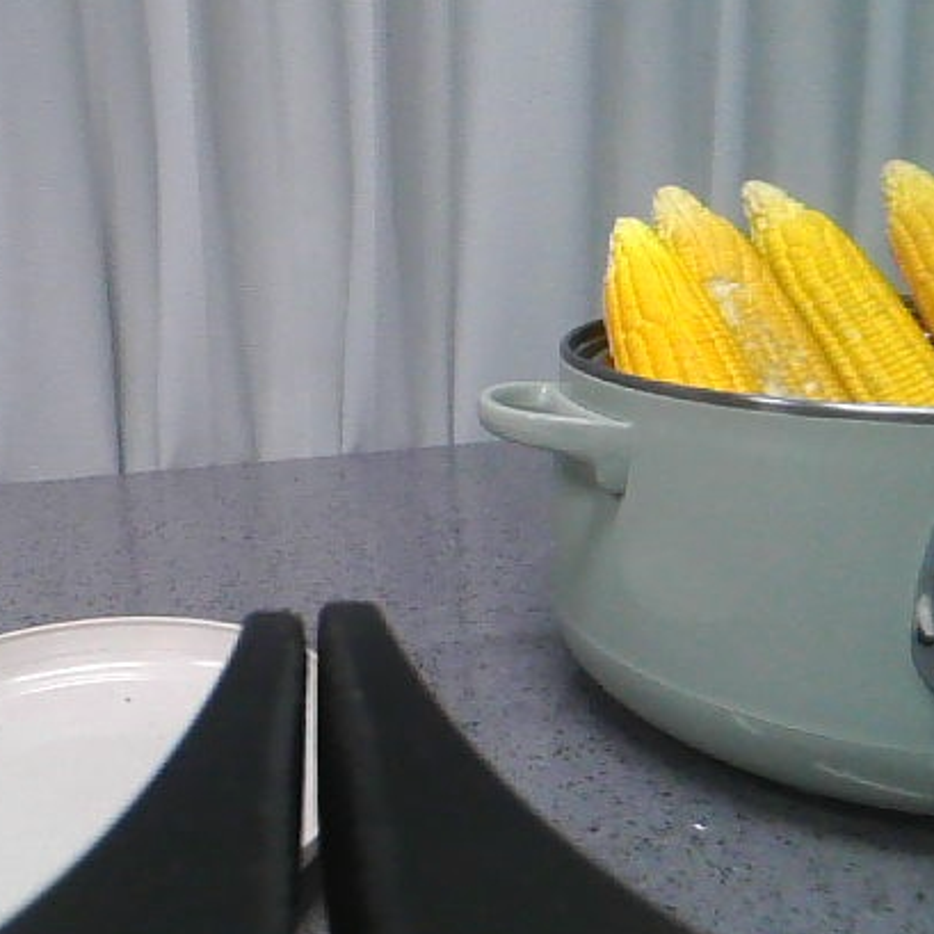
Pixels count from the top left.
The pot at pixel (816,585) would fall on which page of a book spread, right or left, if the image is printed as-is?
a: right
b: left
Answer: a
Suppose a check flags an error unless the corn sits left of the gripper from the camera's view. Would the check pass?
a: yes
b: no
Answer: b
